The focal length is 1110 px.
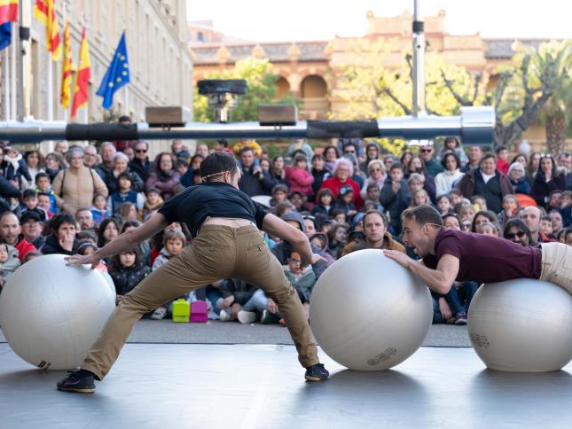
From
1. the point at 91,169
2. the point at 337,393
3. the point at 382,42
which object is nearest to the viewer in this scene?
the point at 337,393

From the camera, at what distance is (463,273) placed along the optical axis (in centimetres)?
891

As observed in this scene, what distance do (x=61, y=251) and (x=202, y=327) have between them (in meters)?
2.24

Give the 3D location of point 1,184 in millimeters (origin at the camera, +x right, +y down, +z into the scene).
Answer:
(-4213, -440, 16495)

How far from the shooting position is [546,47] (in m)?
54.4

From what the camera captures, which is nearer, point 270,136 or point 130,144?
point 270,136

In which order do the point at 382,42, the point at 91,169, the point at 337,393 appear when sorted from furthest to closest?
the point at 382,42 > the point at 91,169 > the point at 337,393

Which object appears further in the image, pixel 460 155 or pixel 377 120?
pixel 460 155

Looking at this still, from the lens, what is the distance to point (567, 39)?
52891mm

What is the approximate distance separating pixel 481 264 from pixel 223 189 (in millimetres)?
2158

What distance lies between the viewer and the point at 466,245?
876 centimetres

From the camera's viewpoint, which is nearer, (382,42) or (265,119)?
(265,119)

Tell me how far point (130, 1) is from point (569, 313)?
3689 cm

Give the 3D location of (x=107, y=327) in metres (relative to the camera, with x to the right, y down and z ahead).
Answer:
(-1.27, 0.81, 7.94)

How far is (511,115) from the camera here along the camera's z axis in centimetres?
5667

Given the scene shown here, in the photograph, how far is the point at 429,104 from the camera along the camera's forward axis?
6054 centimetres

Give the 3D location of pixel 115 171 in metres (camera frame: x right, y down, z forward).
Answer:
(-2.75, -0.69, 17.98)

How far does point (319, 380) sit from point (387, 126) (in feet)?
6.52

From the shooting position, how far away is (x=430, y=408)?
7.22m

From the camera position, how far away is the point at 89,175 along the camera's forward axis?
57.5ft

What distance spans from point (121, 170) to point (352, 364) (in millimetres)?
9619

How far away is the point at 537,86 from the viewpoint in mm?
54765

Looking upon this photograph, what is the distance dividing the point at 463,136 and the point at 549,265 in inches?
61.9
